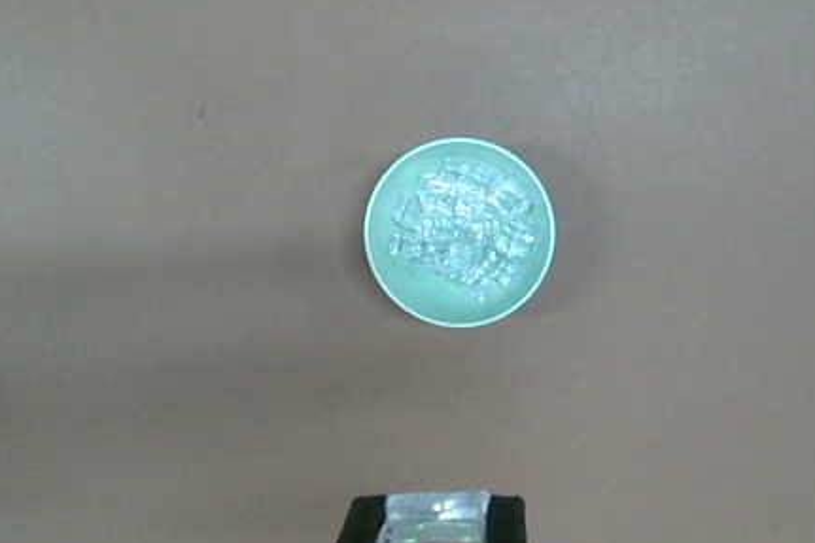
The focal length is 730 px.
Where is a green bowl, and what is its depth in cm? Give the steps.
Position in the image: (424, 294)
Opposite edges: (374, 190), (545, 275)
Apparent size = sqrt((545 - 374)**2 + (275 - 190)**2) = 191 px
Real size ~ 13.7 cm
Depth = focal length * real size / apparent size = 730 * 13.7 / 191 = 52.4 cm
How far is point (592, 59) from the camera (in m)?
0.548
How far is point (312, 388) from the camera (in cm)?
59.2
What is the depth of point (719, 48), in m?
0.547
